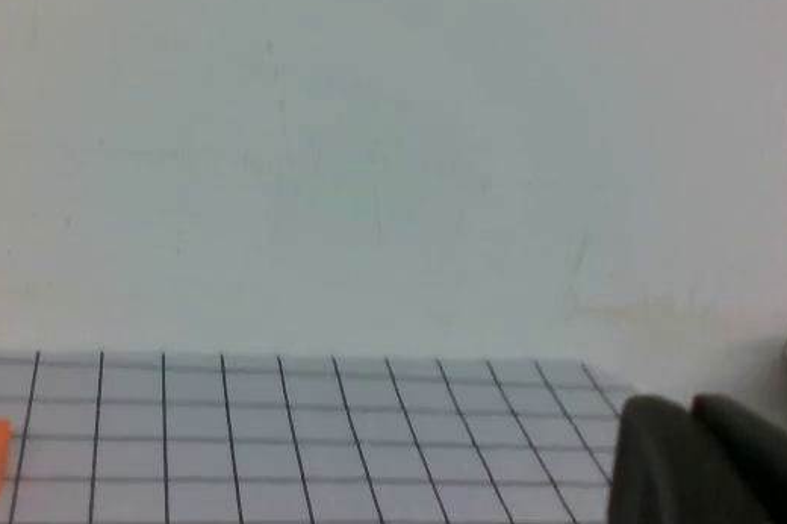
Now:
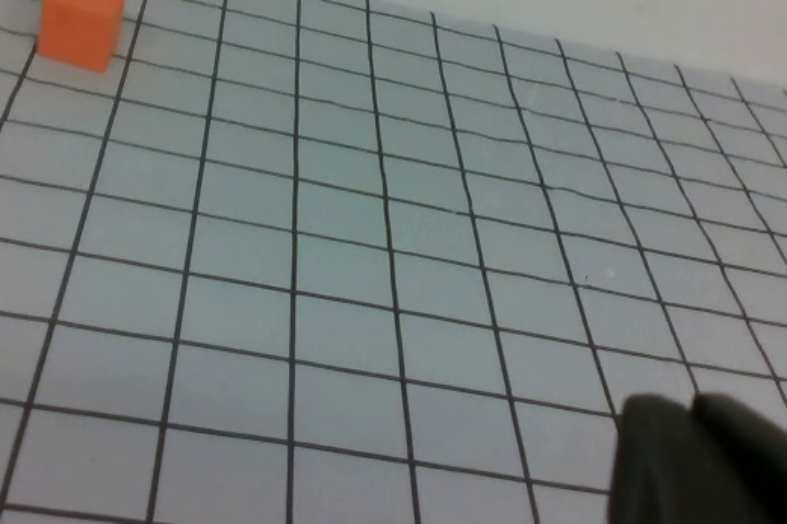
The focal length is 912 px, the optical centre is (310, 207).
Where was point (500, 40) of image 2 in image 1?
[338, 371]
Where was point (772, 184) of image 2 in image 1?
[575, 469]
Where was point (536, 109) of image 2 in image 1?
[373, 439]
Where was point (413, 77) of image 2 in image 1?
[267, 432]
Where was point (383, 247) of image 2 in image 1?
out of view
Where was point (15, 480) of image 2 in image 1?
out of view
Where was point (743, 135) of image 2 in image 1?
[548, 422]
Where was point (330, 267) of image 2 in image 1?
out of view
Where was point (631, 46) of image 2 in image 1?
[448, 351]
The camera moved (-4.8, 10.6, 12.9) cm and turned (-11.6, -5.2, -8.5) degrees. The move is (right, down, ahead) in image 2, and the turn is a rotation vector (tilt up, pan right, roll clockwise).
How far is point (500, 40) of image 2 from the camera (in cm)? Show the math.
Same point in image 1: (338, 371)
Lens distortion: small
Corrected for the turn = (338, 371) rotated by (11.6, 5.2, 8.5) degrees = (409, 194)
Parallax in y = 194 - 40 = 154 px
Pixels from centre = 194 - 207 = -13 px
Depth = (focal length · move down - pixels from centre · move ahead) / parallax = (912 · 10.6 - (-13) · 12.9) / 154 = (9667.2 - (-167.7)) / 154 = 9834.9 / 154 = 63.9 cm
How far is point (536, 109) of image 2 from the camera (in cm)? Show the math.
Same point in image 1: (373, 439)
Lens distortion: small
Corrected for the turn = (373, 439) rotated by (11.6, 5.2, 8.5) degrees = (433, 264)
Parallax in y = 264 - 109 = 155 px
Pixels from centre = 264 - 207 = 57 px
Depth = (focal length · move down - pixels from centre · move ahead) / parallax = (912 · 10.6 - 57 · 12.9) / 155 = (9667.2 - 735.3) / 155 = 8931.9 / 155 = 57.6 cm
